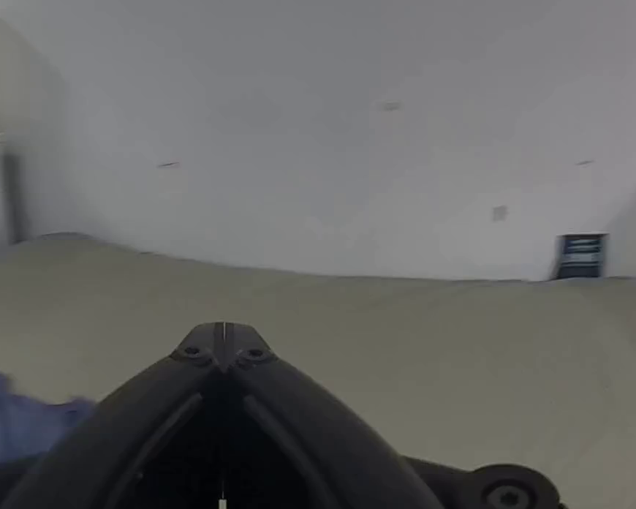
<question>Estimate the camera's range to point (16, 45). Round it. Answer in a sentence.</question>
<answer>The camera is separated from point (16, 45) by 103 centimeters.</answer>
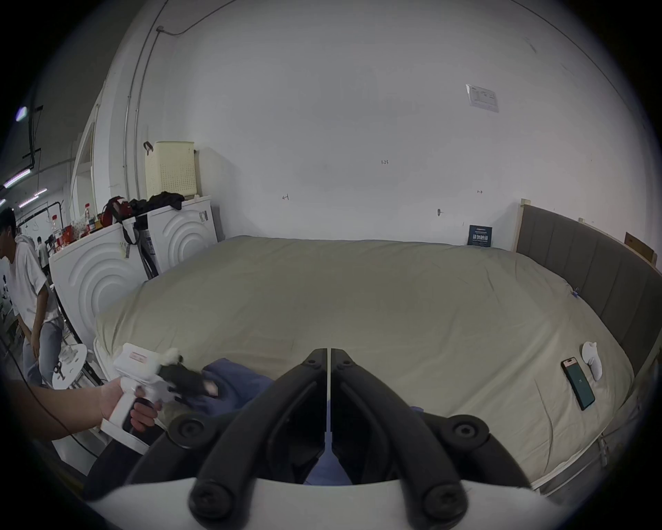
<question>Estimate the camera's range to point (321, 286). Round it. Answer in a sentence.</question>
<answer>The camera is separated from point (321, 286) by 65 centimeters.</answer>
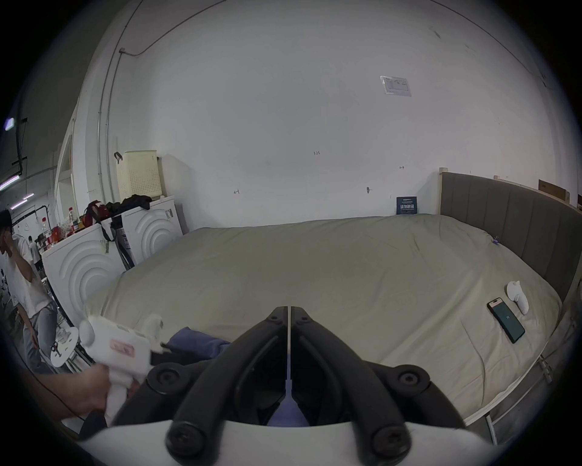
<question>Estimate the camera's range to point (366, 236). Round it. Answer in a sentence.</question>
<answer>The camera is separated from point (366, 236) by 80 centimeters.</answer>
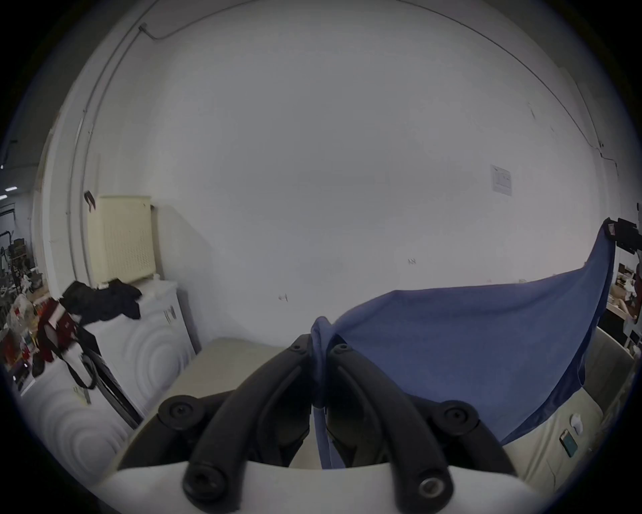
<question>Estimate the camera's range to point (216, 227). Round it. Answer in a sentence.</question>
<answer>The camera is separated from point (216, 227) by 87 centimeters.</answer>
